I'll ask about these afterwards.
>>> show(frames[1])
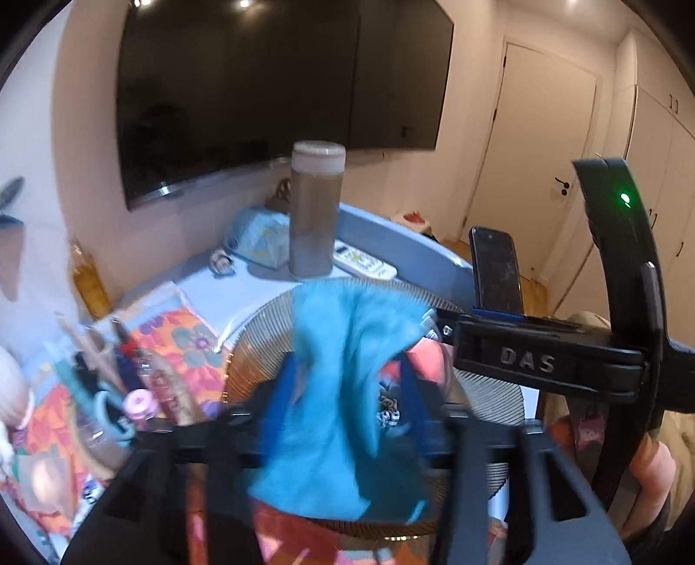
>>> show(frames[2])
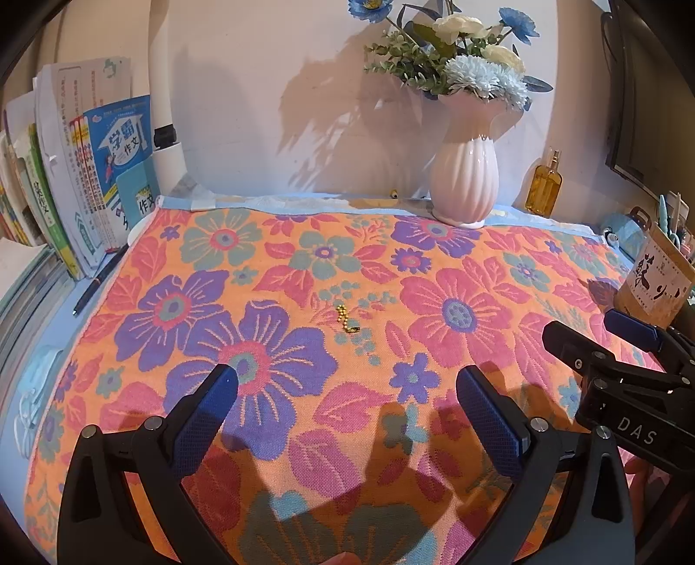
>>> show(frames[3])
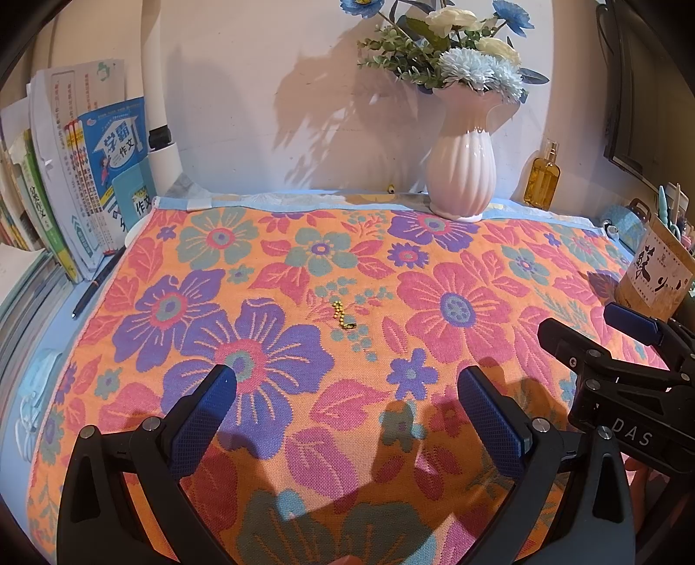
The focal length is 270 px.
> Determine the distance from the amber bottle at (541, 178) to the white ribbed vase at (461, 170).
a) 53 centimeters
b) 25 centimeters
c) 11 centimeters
b
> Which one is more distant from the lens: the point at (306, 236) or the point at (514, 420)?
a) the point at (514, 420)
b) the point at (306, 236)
b
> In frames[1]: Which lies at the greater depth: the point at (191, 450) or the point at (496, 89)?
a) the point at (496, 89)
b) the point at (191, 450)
a
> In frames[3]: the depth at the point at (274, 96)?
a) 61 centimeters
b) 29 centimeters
b
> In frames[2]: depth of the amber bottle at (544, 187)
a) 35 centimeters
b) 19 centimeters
a
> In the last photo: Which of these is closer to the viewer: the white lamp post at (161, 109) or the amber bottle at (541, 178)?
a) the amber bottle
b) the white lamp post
b
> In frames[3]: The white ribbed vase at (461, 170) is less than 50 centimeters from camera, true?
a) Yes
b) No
a
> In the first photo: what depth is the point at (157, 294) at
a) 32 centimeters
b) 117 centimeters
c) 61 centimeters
a
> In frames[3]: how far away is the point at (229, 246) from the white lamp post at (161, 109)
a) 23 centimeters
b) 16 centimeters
a
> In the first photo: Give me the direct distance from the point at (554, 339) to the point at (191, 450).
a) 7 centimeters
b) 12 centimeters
b
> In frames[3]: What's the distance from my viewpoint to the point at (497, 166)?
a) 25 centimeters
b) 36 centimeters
b
